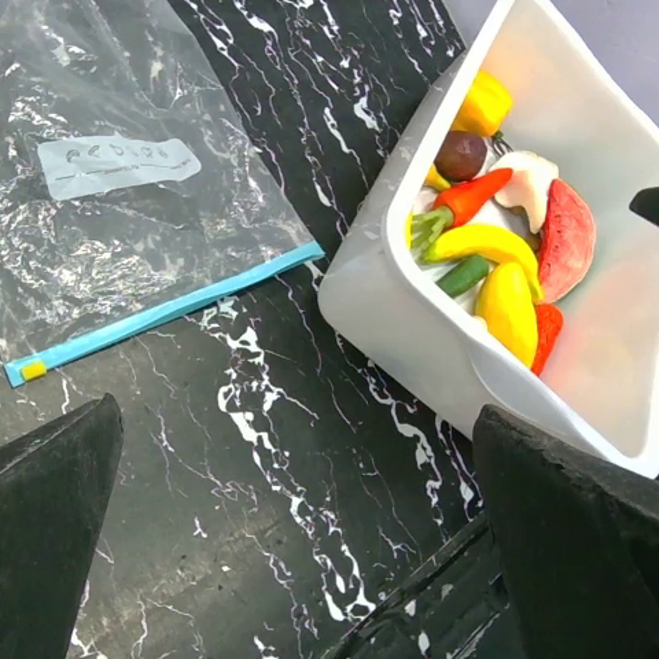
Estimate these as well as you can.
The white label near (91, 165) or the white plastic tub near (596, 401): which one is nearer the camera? The white label.
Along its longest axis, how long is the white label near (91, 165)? About 4.7 in.
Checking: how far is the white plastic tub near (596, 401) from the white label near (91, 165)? About 19.2 in.
